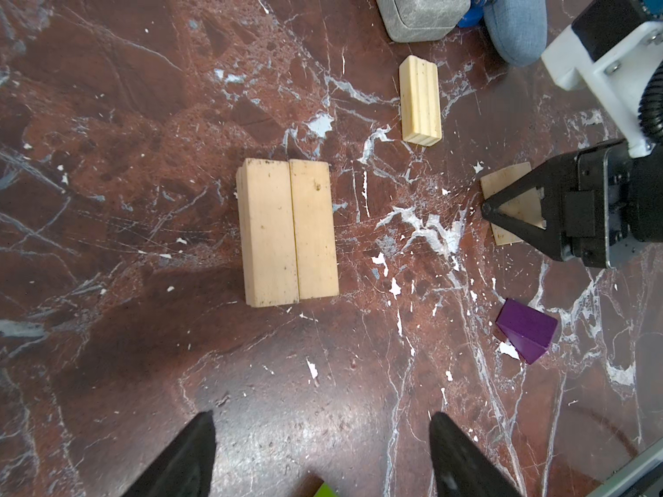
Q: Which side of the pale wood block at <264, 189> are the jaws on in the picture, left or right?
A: right
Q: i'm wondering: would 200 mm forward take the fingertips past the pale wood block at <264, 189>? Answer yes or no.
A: Yes
